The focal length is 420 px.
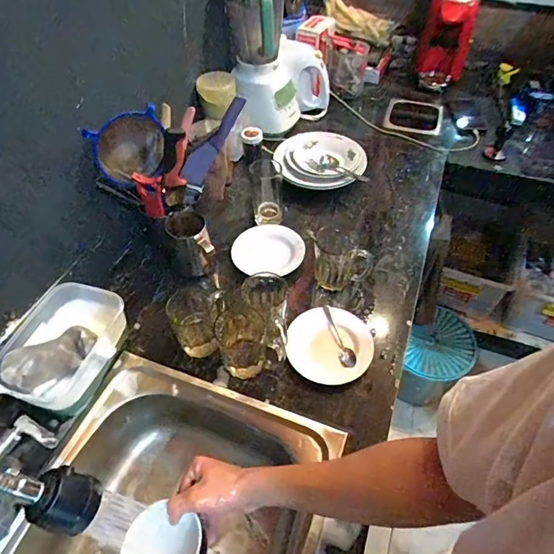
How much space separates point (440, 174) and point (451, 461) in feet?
2.74

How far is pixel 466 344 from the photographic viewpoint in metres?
1.45

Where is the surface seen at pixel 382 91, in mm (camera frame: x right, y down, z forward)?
(348, -614, 1355)

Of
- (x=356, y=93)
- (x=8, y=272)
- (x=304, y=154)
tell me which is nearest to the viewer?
(x=8, y=272)

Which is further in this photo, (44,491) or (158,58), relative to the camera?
(158,58)

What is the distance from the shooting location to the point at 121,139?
745 millimetres

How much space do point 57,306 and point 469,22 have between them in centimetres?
135.4

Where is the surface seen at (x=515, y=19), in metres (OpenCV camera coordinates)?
(0.743, -0.806, 1.265)

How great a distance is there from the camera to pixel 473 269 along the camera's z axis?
1.54 meters

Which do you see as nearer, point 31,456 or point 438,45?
point 31,456

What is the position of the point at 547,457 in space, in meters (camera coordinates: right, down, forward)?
(0.172, 0.114, 0.267)

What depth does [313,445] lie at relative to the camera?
62.6 centimetres

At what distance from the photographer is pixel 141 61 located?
80.8 cm

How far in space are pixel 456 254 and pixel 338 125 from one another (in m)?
0.66

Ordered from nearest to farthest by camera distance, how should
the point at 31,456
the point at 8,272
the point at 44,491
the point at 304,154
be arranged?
the point at 44,491
the point at 31,456
the point at 8,272
the point at 304,154

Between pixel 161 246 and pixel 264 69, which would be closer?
pixel 161 246

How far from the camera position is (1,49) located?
612 millimetres

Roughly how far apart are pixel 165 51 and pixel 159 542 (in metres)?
0.86

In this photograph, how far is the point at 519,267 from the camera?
1.50 metres

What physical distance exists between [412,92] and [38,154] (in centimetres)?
113.6

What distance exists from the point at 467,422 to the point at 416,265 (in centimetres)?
50.2

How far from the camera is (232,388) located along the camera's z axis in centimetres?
68.7

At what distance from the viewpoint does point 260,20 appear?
92.2 centimetres
